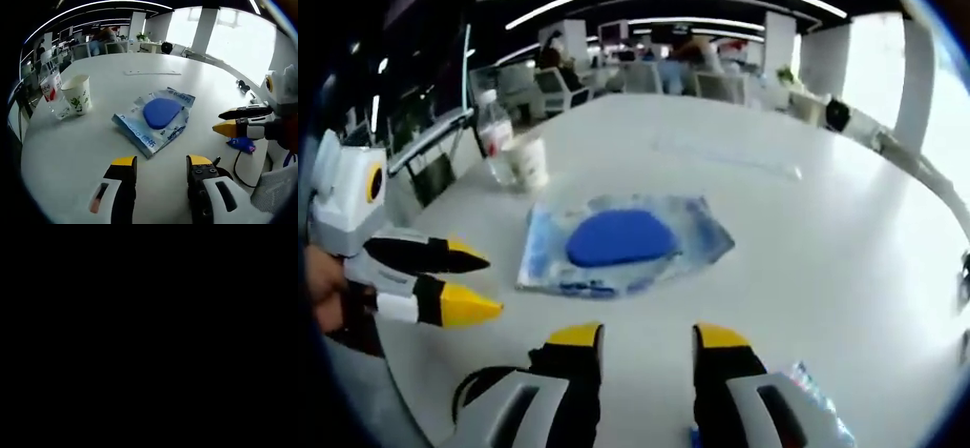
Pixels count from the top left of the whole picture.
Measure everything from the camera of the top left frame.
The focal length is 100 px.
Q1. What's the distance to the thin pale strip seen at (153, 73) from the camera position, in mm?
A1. It's about 433 mm away.

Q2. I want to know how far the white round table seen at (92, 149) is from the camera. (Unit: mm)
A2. 143 mm or so.

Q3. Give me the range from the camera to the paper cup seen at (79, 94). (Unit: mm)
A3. 153 mm, roughly.

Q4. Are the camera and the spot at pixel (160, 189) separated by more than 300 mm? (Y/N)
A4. N

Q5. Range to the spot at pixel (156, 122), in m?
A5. Roughly 0.205 m from the viewpoint.

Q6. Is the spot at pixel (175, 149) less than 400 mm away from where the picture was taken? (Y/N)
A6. Y

